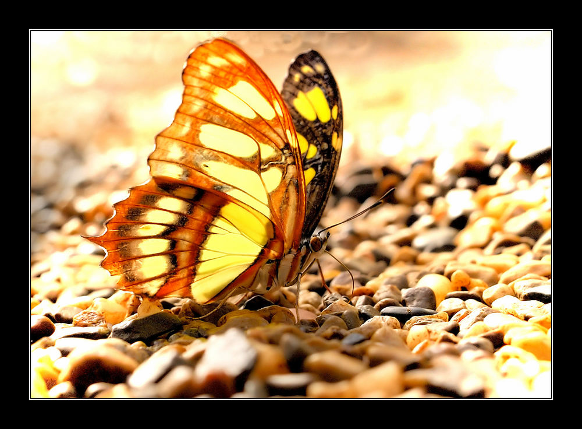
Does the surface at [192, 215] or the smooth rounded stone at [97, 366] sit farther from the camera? The surface at [192, 215] is farther.
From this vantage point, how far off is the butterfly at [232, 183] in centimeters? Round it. The depth is 17 cm.
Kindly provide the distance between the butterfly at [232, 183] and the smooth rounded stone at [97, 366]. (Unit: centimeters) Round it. About 5 cm apart.
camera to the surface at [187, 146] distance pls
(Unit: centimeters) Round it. Estimated at 16 cm.
